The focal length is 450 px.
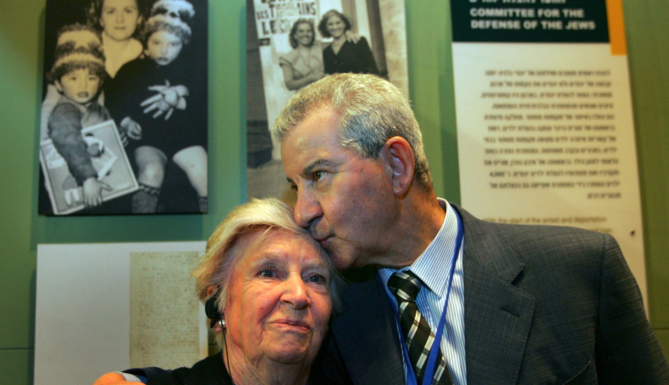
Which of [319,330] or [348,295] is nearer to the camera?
[319,330]

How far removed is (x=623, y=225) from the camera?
88.7 inches

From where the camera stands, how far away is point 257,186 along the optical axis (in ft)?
7.02

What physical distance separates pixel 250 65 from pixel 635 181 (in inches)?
78.9

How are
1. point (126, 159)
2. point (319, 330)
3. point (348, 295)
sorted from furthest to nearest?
point (126, 159) > point (348, 295) > point (319, 330)

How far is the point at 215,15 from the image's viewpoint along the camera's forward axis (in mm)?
2248

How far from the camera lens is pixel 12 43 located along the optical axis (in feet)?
7.14

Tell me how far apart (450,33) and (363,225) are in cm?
135

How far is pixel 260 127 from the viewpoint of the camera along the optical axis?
217 cm

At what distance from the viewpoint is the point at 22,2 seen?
2193 millimetres

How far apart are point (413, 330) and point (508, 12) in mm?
1730

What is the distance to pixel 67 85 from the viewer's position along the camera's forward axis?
6.97ft

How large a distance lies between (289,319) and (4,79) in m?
1.88

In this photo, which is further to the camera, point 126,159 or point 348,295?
point 126,159

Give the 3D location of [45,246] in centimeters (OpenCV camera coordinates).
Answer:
(-131, 24, 206)

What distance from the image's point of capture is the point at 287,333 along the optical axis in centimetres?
136

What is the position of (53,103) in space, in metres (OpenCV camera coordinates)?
(-1.31, -0.41, 2.12)

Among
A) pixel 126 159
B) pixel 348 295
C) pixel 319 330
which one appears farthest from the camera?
pixel 126 159

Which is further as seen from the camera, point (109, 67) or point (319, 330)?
point (109, 67)

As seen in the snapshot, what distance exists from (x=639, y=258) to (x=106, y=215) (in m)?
2.58

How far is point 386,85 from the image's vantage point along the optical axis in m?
1.69

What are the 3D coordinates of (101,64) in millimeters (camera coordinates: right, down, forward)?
(-1099, -603, 2145)

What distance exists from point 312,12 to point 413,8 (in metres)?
0.52
